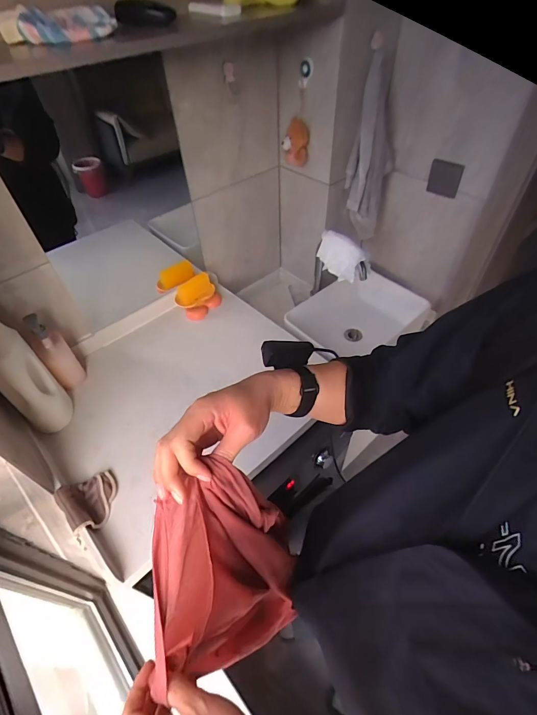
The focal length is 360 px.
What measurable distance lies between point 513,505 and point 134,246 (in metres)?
1.422

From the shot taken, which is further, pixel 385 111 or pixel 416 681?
pixel 385 111

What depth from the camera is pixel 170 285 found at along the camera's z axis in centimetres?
118.9

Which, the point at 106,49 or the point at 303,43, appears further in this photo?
the point at 303,43

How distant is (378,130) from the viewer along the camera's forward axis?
1.032m

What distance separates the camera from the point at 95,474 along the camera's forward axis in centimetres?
79.5

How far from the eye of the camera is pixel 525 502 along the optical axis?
25.0 centimetres

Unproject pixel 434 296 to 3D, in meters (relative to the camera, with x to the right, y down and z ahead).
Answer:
(0.555, -0.206, 1.220)

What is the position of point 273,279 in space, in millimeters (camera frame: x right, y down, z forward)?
(21, -301, 1409)

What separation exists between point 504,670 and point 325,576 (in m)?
0.322

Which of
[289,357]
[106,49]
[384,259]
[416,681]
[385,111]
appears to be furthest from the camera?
[384,259]

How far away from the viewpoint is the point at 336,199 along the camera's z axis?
1.141 m

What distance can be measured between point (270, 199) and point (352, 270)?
421mm

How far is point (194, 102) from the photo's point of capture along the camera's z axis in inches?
30.71

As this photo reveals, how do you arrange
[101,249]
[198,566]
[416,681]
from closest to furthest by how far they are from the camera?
[416,681], [198,566], [101,249]

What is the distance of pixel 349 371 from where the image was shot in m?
0.494

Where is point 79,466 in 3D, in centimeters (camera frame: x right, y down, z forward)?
(-41.7, 24.0, 80.3)

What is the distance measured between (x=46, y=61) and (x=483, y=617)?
0.828m

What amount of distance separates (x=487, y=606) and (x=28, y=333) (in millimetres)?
912

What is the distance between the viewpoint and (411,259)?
1178 mm

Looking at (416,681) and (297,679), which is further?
(297,679)

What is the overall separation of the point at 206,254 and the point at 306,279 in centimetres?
41.4

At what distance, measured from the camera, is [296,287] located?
1401 millimetres
